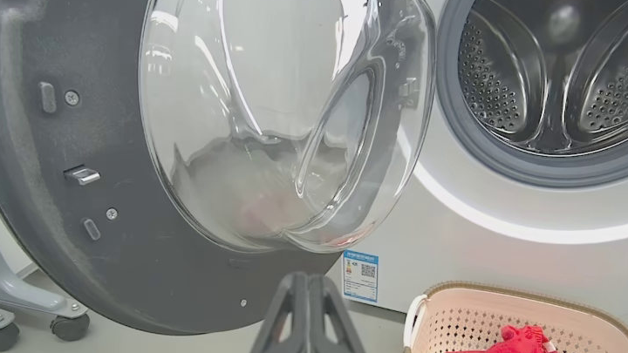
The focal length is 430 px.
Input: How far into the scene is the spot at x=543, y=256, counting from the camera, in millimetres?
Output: About 580 mm
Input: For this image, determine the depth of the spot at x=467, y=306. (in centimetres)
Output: About 62.1 cm
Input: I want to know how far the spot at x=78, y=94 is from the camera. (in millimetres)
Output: About 238 mm
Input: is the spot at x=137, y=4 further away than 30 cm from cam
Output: No
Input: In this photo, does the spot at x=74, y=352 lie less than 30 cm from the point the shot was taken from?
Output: No
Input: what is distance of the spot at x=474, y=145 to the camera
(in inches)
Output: About 22.8 in
